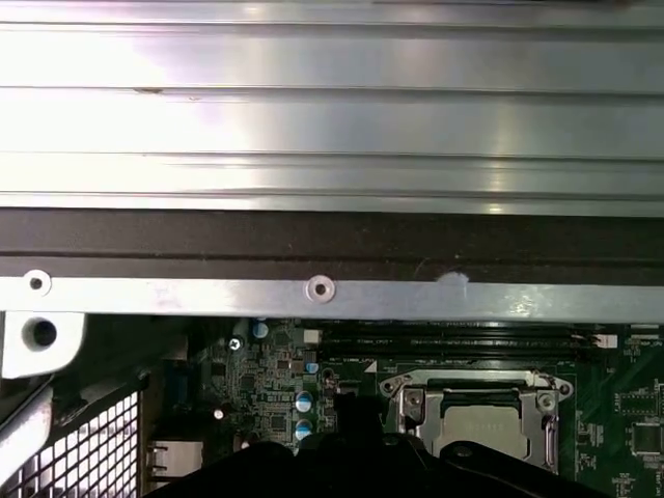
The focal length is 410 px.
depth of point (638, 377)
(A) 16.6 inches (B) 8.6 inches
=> B
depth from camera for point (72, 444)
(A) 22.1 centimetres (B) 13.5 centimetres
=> B
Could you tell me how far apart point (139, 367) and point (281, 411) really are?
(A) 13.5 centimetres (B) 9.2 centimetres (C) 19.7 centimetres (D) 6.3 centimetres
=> B
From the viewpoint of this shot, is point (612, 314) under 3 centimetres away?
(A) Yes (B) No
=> B
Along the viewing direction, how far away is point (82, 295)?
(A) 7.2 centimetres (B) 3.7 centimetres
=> A
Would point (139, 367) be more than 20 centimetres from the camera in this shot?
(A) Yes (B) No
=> B
